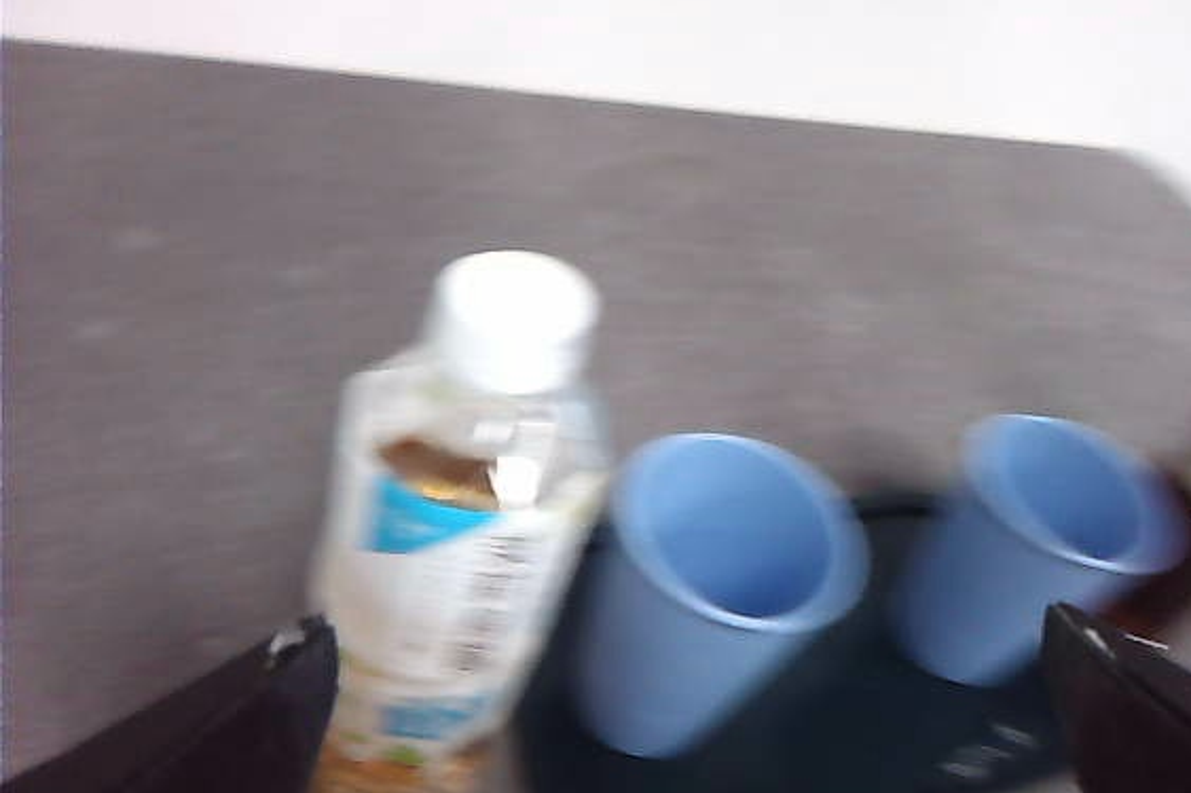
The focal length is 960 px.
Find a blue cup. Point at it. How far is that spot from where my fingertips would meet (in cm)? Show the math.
Where the fingertips would meet: at (700, 638), depth ~ 12.3 cm
Blue cup: at (735, 555), depth ~ 37.3 cm
Ahead = object depth - fingertip depth = 37.3 - 12.3 = 25.0 cm
Right of the fingertips ~ 1.5 cm
Down from the fingertips ~ 2.8 cm
Straight-line distance = sqrt(ahead**2 + right**2 + down**2) = sqrt(25.0**2 + 1.5**2 + 2.8**2) = 25.2 cm
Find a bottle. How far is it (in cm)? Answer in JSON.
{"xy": [472, 459], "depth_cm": 20.0}
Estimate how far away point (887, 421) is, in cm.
58.7
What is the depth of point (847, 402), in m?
0.589
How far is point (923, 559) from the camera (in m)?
0.450
